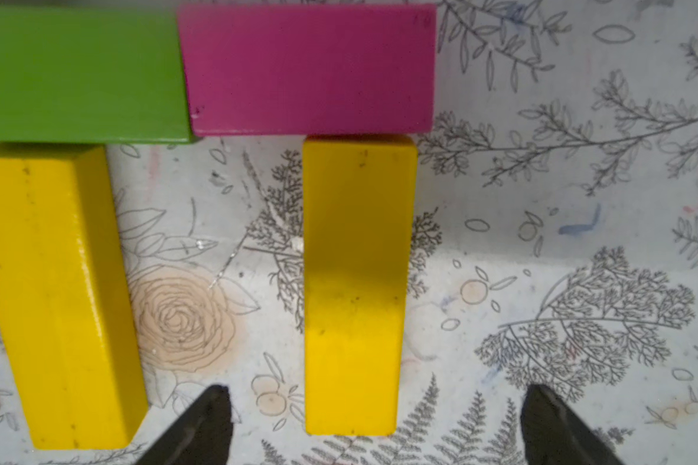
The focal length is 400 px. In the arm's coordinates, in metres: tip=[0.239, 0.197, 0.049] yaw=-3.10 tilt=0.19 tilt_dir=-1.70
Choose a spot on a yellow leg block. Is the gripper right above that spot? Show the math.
Yellow leg block: pixel (34, 189)
Going straight down, the gripper lands at: (377, 338)
Error right in the image ≈ -0.089 m
Error up in the image ≈ 0.045 m
Image right, in the arm's axes = (cos(yaw), sin(yaw)) = (cos(-3.10), sin(-3.10)) = (-0.999, -0.042)
Image up, in the arm's axes = (-sin(yaw), cos(yaw)) = (0.042, -0.999)
Move = error right × image right + error up × image up = -0.089 × (-0.999, -0.042) + 0.045 × (0.042, -0.999) = (0.091, -0.041) m
Target = tip + move = (0.239, 0.197) + (0.091, -0.041) = (0.330, 0.156) m
Distance to move = √(0.091² + (-0.041)²) = 0.100 m
Lined up (within 0.02 m)? 0.100 ≥ 0.02, so no
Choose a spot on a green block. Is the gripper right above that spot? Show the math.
Green block: pixel (30, 73)
Going straight down, the gripper lands at: (377, 338)
Error right in the image ≈ -0.082 m
Error up in the image ≈ 0.071 m
Image right, in the arm's axes = (cos(yaw), sin(yaw)) = (cos(-3.10), sin(-3.10)) = (-0.999, -0.042)
Image up, in the arm's axes = (-sin(yaw), cos(yaw)) = (0.042, -0.999)
Move = error right × image right + error up × image up = -0.082 × (-0.999, -0.042) + 0.071 × (0.042, -0.999) = (0.085, -0.067) m
Target = tip + move = (0.239, 0.197) + (0.085, -0.067) = (0.324, 0.130) m
Distance to move = √(0.085² + (-0.067)²) = 0.108 m
Lined up (within 0.02 m)? 0.108 ≥ 0.02, so no
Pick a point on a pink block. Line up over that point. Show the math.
Pink block: pixel (286, 68)
Going straight down, the gripper lands at: (377, 338)
Error right in the image ≈ -0.022 m
Error up in the image ≈ 0.073 m
Image right, in the arm's axes = (cos(yaw), sin(yaw)) = (cos(-3.10), sin(-3.10)) = (-0.999, -0.042)
Image up, in the arm's axes = (-sin(yaw), cos(yaw)) = (0.042, -0.999)
Move = error right × image right + error up × image up = -0.022 × (-0.999, -0.042) + 0.073 × (0.042, -0.999) = (0.025, -0.072) m
Target = tip + move = (0.239, 0.197) + (0.025, -0.072) = (0.264, 0.125) m
Distance to move = √(0.025² + (-0.072)²) = 0.076 m
Already lined up (within 0.02 m)? 0.076 ≥ 0.02, so no
